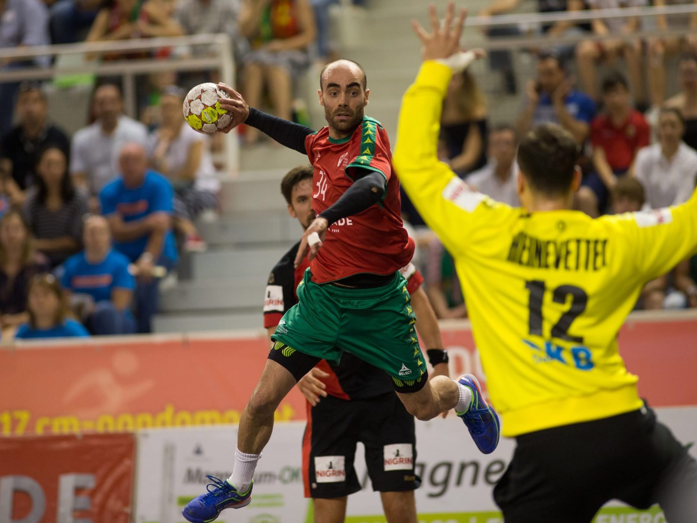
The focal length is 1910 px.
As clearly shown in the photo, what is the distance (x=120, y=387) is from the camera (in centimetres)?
1660

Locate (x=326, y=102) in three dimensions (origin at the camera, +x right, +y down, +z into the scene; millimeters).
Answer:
(-107, -782, 9394)

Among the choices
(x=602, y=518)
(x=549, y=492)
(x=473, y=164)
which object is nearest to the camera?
(x=549, y=492)

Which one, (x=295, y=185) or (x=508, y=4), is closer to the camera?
(x=295, y=185)

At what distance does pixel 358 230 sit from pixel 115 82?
1344cm

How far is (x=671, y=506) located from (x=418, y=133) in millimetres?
1734

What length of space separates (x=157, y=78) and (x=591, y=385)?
15766 millimetres

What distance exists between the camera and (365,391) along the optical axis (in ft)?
35.1

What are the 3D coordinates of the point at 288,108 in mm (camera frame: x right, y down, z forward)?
(-710, -1795, 22499)

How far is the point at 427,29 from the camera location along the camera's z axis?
2406 centimetres

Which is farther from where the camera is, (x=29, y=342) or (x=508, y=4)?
(x=508, y=4)

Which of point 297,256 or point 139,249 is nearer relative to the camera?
point 297,256

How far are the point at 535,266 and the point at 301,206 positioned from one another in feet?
12.3

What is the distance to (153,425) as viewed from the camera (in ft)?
53.9

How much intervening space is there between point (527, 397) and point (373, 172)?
6.22ft

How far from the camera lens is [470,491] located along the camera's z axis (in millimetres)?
13089

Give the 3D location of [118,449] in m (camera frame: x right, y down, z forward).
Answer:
(-1.58, 1.29, 13.15)

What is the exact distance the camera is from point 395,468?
1054 cm

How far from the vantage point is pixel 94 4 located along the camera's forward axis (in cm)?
2706

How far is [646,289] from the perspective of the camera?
17839 mm

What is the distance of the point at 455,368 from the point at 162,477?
3990mm

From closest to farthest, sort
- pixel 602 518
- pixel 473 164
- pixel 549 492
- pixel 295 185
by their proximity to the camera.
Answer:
pixel 549 492
pixel 295 185
pixel 602 518
pixel 473 164

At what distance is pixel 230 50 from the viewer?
73.2 ft
